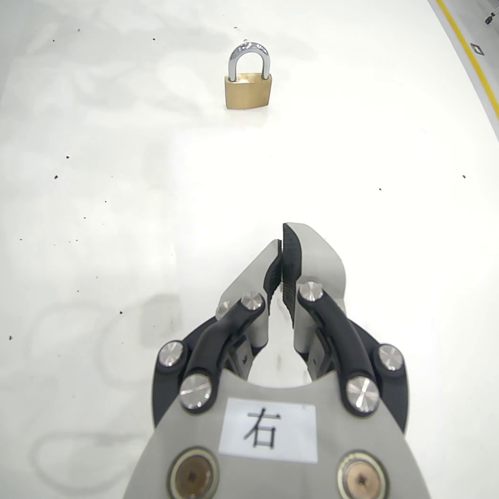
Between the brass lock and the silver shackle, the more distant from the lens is the brass lock.
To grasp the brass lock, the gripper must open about 4 centimeters.
